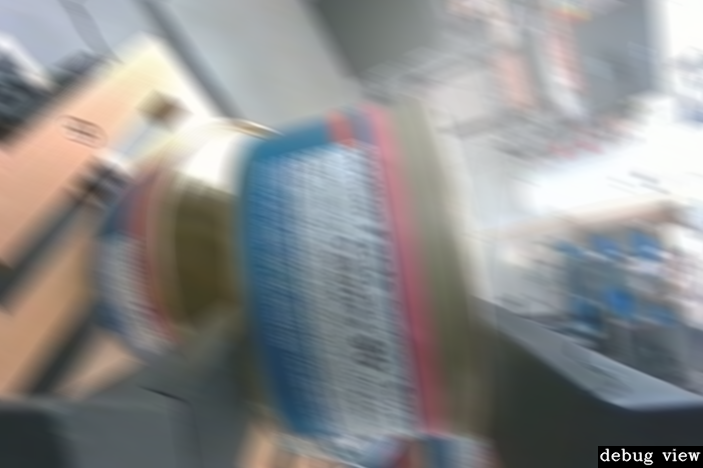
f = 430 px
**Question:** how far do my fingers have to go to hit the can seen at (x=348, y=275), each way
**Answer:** left: 4 millimeters, up: 21 millimeters and back: 25 millimeters

